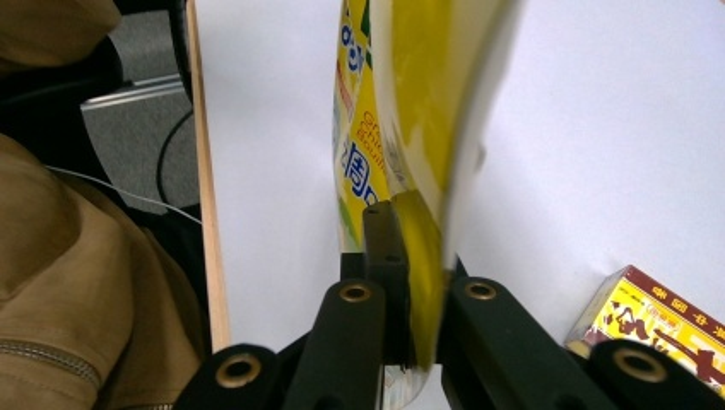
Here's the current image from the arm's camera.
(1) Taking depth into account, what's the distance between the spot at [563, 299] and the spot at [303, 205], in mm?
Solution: 183
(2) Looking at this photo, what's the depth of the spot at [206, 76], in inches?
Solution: 13.2
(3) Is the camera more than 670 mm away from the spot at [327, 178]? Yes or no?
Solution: no
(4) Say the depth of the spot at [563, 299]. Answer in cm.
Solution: 23.3
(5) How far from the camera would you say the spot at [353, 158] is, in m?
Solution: 0.147
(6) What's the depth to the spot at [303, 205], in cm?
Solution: 26.9
